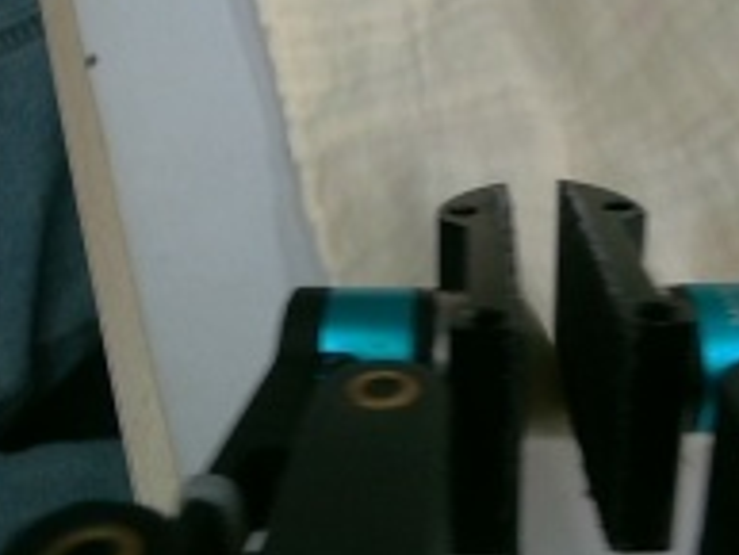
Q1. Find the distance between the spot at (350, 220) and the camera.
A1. 15.5 centimetres.

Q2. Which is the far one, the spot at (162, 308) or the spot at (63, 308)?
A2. The spot at (63, 308).

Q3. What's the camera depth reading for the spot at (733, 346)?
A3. 7.6 centimetres.

